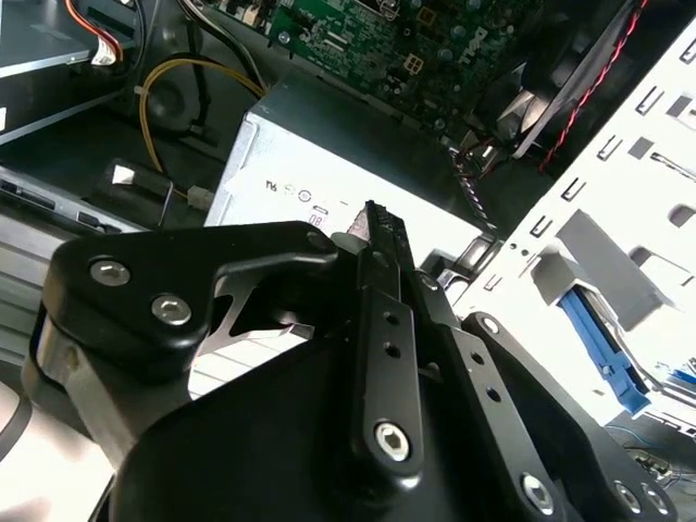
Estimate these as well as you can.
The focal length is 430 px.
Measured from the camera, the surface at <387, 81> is 31.5 centimeters away.
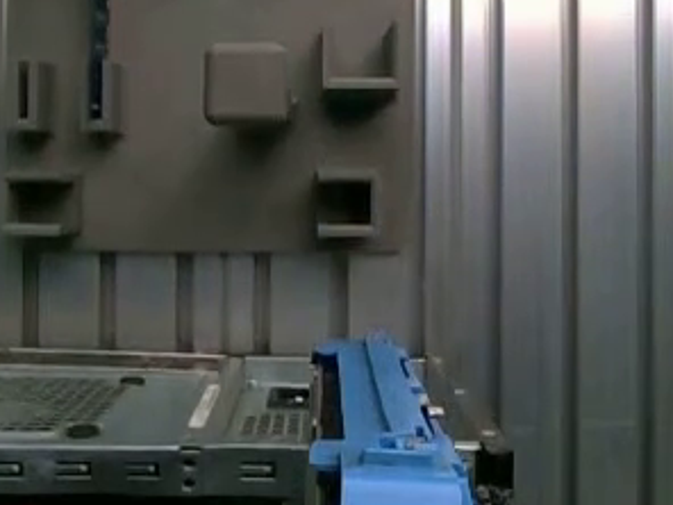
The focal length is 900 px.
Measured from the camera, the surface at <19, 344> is 46.2 centimeters away.
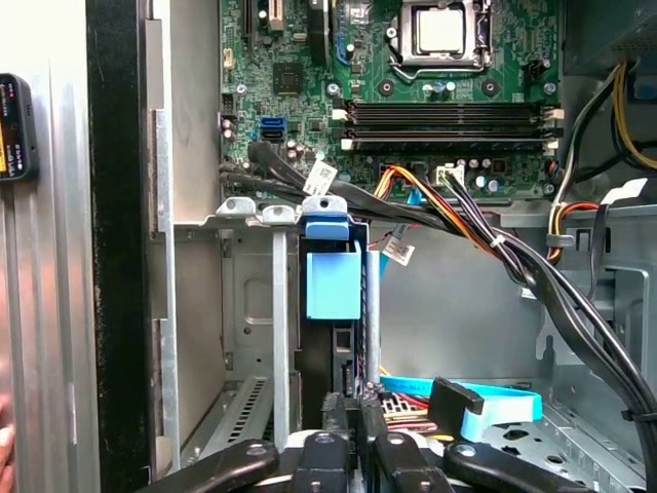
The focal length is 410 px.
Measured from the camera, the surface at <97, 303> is 14.1 centimeters away.
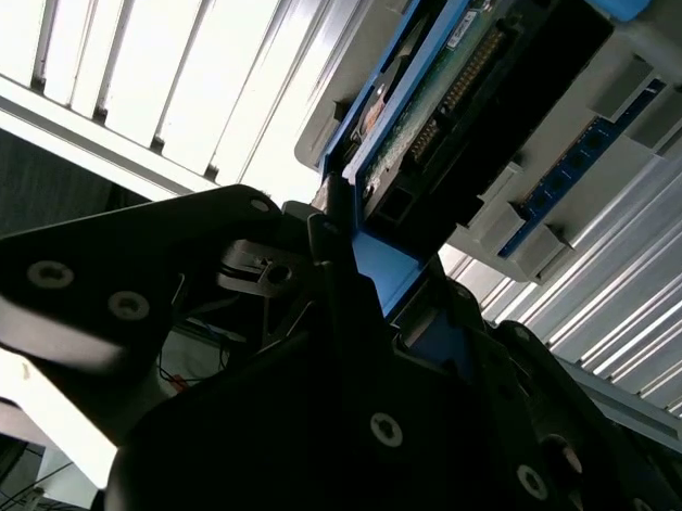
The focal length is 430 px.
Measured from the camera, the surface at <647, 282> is 34.2 centimeters away.
